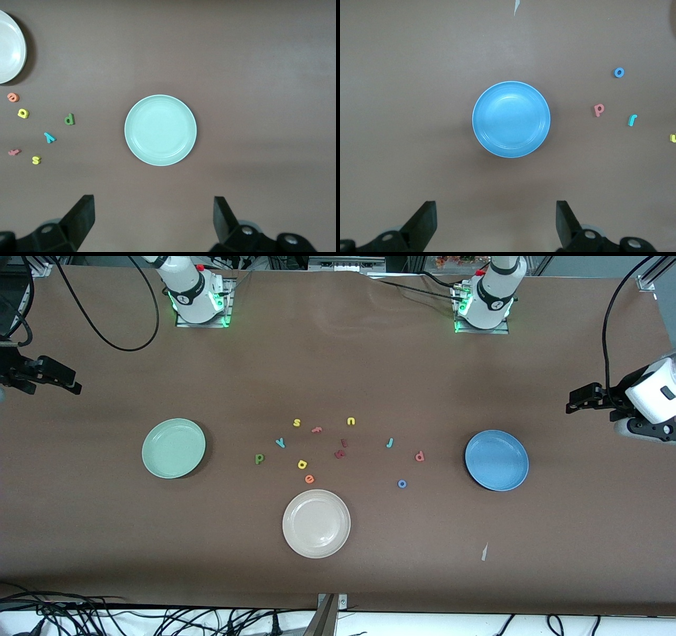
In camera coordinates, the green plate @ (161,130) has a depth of 574 mm.
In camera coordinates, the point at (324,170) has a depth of 574 mm.
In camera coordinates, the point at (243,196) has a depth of 596 mm.
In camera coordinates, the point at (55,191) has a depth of 625 mm.
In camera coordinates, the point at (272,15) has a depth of 519 mm.
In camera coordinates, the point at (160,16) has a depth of 532 mm.
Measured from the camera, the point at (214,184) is 595 mm away.
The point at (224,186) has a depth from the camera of 595 mm.
